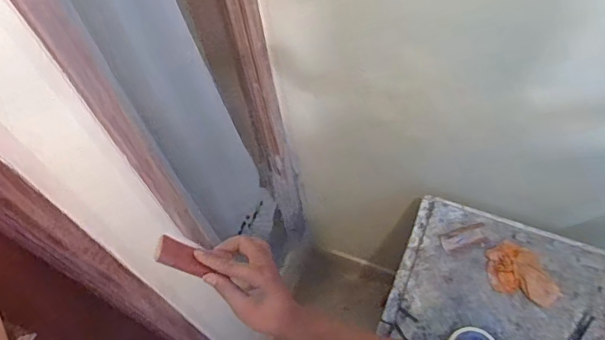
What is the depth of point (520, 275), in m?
0.90
